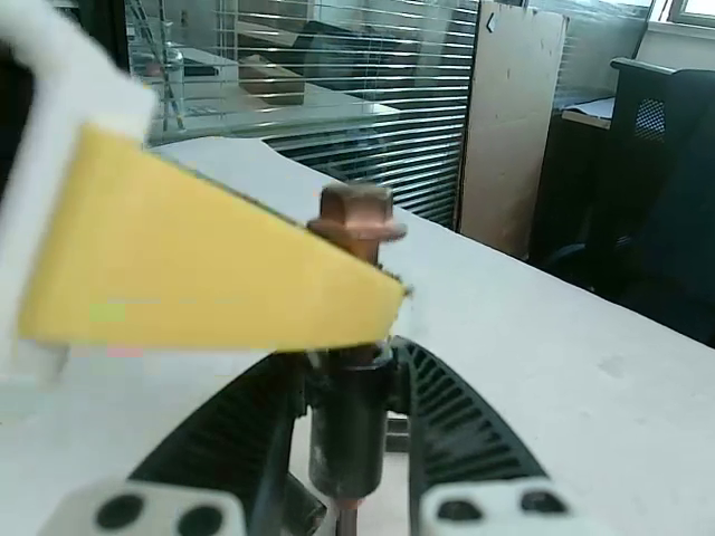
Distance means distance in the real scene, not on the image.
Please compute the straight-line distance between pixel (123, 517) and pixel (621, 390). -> 0.35 m
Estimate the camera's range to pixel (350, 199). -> 0.11 m
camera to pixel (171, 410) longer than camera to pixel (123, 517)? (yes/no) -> Yes
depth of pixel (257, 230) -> 0.08 m
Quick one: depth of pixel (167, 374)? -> 0.29 m
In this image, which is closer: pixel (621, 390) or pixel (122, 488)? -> Pixel (122, 488)
